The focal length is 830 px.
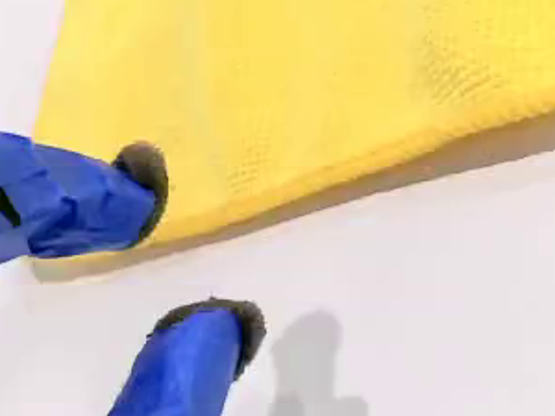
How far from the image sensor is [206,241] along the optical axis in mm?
210

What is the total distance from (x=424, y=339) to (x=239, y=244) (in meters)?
0.059

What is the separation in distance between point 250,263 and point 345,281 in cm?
3.0

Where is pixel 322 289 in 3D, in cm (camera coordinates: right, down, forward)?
(1.0, 1.8, 17.9)

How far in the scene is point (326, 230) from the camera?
0.601 feet

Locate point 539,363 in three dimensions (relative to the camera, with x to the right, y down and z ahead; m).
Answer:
(0.044, 0.026, 0.139)

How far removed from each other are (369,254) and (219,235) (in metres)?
0.048

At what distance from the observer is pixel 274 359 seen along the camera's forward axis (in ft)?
0.599

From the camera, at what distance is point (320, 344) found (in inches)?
6.89

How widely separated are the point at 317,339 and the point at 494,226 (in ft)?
0.150

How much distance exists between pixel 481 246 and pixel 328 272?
0.037 meters

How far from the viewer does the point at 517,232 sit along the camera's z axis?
15.0 cm

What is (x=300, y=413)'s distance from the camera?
174 mm

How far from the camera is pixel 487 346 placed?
0.147 m

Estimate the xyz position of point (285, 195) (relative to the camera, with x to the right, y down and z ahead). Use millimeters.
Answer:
(2, -3, 185)

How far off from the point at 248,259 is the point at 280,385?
0.032 metres

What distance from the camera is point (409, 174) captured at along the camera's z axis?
171 mm

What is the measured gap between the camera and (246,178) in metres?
0.195
